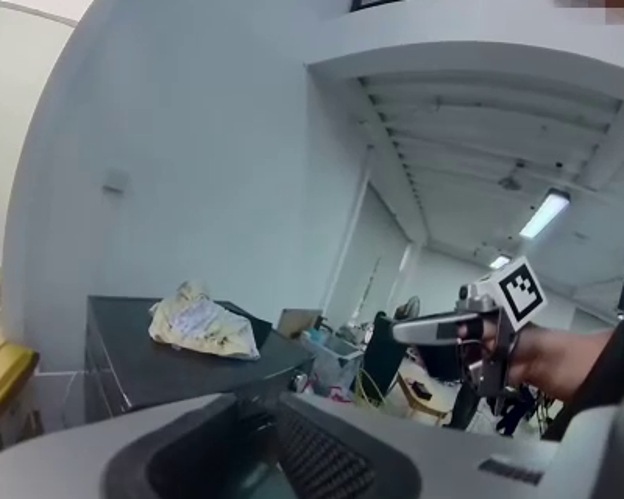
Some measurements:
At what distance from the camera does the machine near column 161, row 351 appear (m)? roughly 0.423 meters
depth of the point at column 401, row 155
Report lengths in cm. roughly 291.9 centimeters
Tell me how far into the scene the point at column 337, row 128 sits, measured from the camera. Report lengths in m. roughly 1.915 meters
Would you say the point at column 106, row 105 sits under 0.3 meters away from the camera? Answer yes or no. no
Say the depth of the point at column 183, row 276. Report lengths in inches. roughly 40.4 inches
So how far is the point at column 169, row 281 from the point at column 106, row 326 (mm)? roughly 587 millimeters
